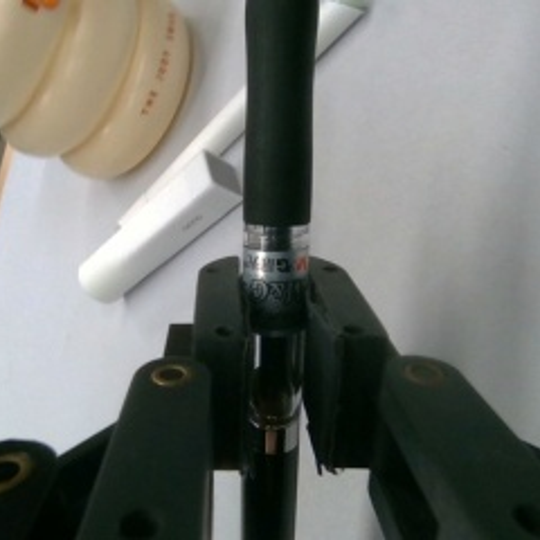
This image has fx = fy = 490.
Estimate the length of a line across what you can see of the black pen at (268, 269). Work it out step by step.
Real size ≈ 1.1 cm
Opposite edges: (244, 269), (307, 270)
Size in pixels = √((307 − 244)² + (270 − 269)²) = 63 px
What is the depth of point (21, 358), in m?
0.321
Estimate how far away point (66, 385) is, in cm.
27.0
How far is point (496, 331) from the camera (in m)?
0.121
